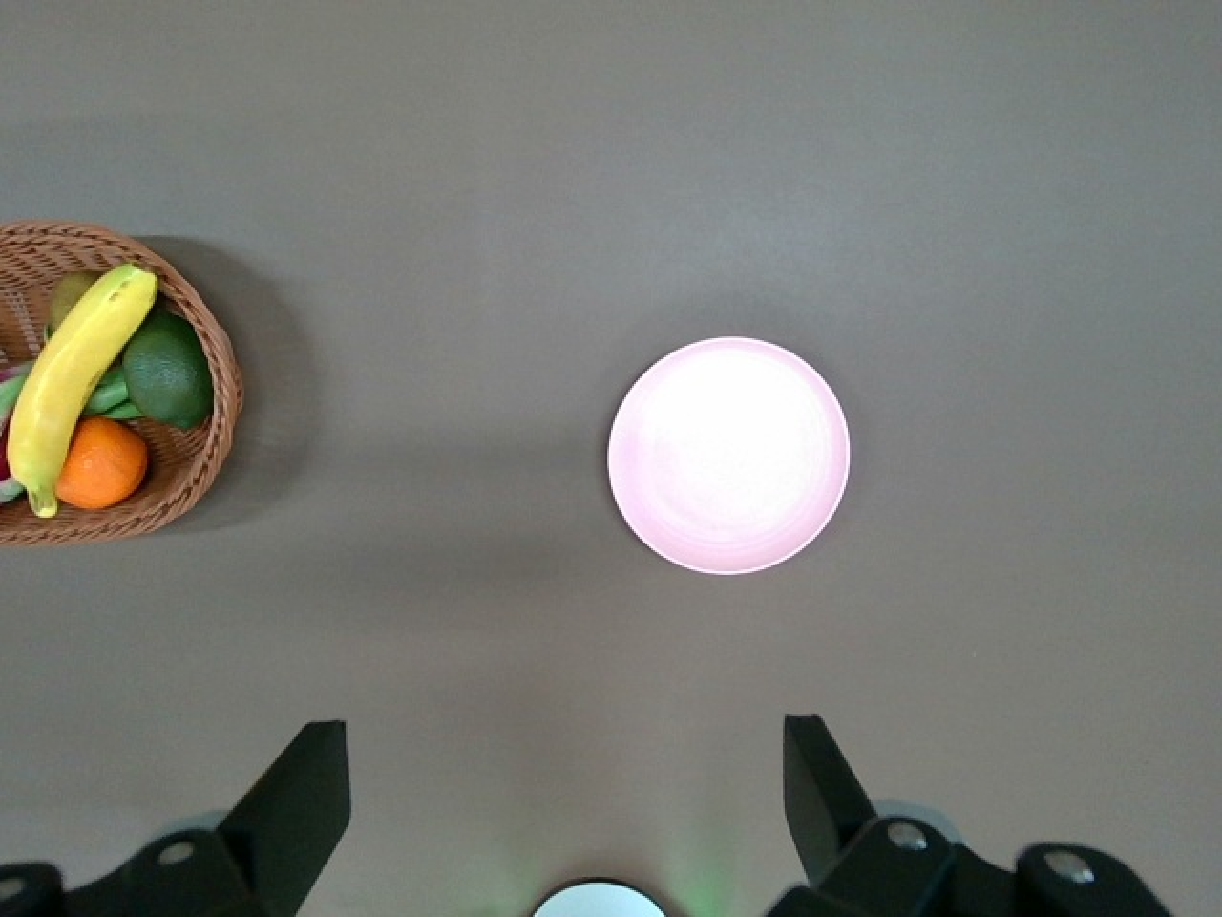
Is a small cleared corner of the counter enough for the pink plate seen at <728, 457> if it's enough for the green fruit seen at <167, 373>?
Answer: no
In a largest-first ranking, would it be wrong to place the green fruit seen at <167, 373> ahead of the pink plate seen at <728, 457>?
Answer: yes
Assuming x increases rightward, does the green fruit seen at <167, 373> have a smaller x-coordinate than the image's centre pixel?
Answer: yes
Would turning the camera left reduce the error in centring the banana?
Answer: yes
